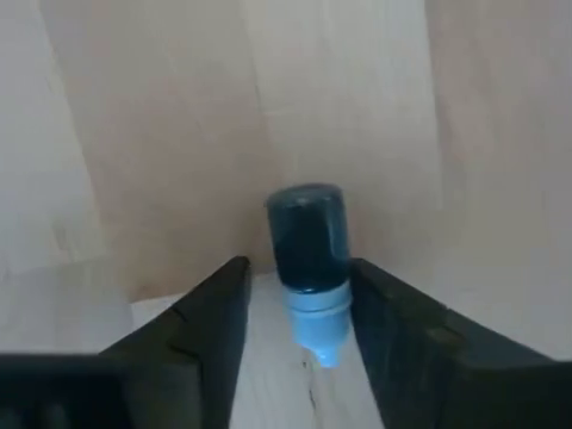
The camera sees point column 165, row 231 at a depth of 9.6 cm.
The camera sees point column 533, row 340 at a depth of 12.0 cm.
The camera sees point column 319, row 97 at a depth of 9.4 cm.
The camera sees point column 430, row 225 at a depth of 10.6 cm.
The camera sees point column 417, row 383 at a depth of 6.9 cm.
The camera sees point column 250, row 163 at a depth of 9.5 cm.
